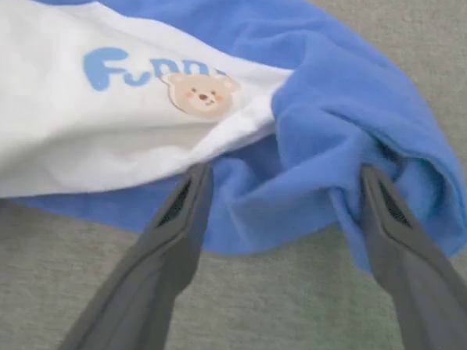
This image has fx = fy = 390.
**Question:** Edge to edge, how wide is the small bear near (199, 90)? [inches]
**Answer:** 0.9in

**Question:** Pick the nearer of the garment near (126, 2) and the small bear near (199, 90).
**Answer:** the small bear

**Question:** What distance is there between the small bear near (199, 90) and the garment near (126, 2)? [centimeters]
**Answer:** 8.9cm

